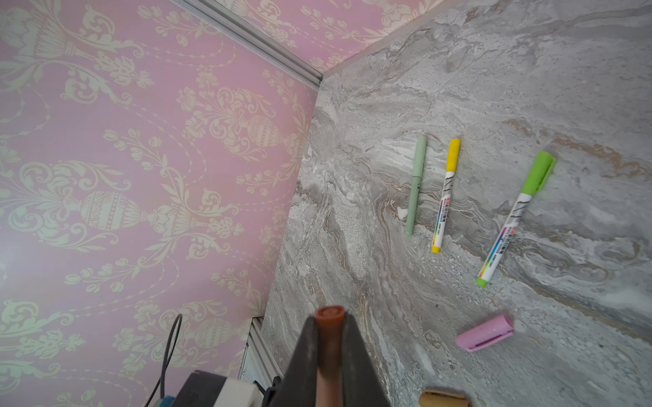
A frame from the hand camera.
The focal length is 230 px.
Find the distance between the point at [511, 292] and the point at [465, 104].
[A] 22cm
[B] 41cm
[C] 75cm
[D] 137cm
Answer: [A] 22cm
Which of these two is further from the camera: the point at [439, 244], the point at [555, 275]?
[A] the point at [555, 275]
[B] the point at [439, 244]
Answer: [B] the point at [439, 244]
Camera distance of the point at [201, 18]?
[A] 55cm
[B] 36cm
[C] 23cm
Answer: [A] 55cm
How far into the scene is the point at [511, 292], counting from the camera?
[A] 23cm
[B] 44cm
Answer: [A] 23cm
Roughly how much farther back than the point at [465, 104] is the point at [282, 189]?
[A] 199cm
[B] 41cm
[C] 19cm
[D] 90cm
Answer: [B] 41cm
Estimate the camera's range to the point at [553, 393].
[A] 29cm
[B] 19cm
Answer: [B] 19cm
Find the distance between the point at [282, 189] and the point at [201, 18].
[A] 23cm
[B] 45cm
[C] 12cm
Answer: [B] 45cm
